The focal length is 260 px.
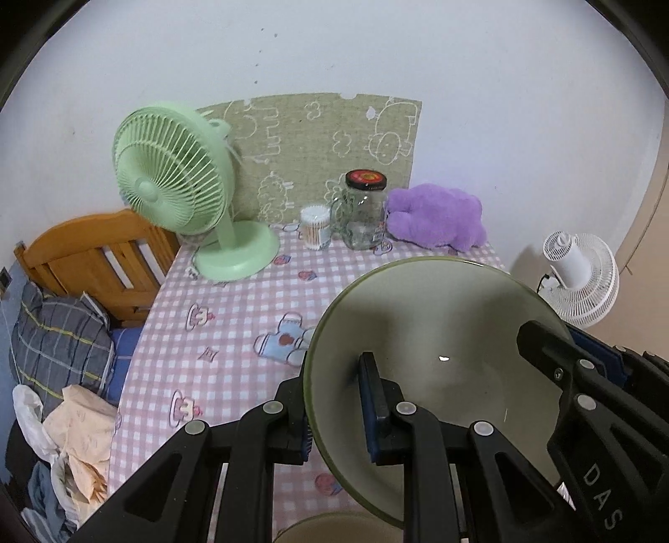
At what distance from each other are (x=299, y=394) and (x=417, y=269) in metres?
0.081

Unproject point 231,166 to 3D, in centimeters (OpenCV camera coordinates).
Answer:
(-13.2, -15.6, 27.3)

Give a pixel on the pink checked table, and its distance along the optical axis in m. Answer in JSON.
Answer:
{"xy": [218, 318], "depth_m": 0.381}

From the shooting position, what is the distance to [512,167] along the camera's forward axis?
1.501 ft

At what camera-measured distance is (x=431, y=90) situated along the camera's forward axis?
0.347m

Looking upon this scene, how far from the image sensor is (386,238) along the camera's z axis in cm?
52.3

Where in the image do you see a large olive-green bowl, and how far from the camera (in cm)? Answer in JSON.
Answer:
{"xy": [439, 334], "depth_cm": 13.3}

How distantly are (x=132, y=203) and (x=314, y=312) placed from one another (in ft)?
1.104

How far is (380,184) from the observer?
0.397 meters

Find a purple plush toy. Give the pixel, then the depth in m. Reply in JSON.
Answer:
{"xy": [439, 217], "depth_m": 0.461}

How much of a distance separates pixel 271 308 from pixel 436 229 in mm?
341

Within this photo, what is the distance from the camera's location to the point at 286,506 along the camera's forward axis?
208 millimetres

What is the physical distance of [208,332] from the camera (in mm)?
361

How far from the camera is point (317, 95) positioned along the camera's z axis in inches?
14.14

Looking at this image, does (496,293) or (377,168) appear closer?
(496,293)

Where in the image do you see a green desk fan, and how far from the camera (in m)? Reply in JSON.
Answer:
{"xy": [180, 196], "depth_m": 0.261}

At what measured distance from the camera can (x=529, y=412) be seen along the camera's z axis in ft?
0.302

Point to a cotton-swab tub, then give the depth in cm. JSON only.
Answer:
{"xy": [315, 228], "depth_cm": 45.6}

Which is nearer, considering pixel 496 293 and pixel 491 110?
pixel 496 293

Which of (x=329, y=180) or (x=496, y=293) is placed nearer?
(x=496, y=293)

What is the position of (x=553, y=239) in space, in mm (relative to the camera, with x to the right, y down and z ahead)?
(562, -135, 480)

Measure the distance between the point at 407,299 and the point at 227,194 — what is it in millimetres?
271

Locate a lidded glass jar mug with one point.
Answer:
(364, 213)
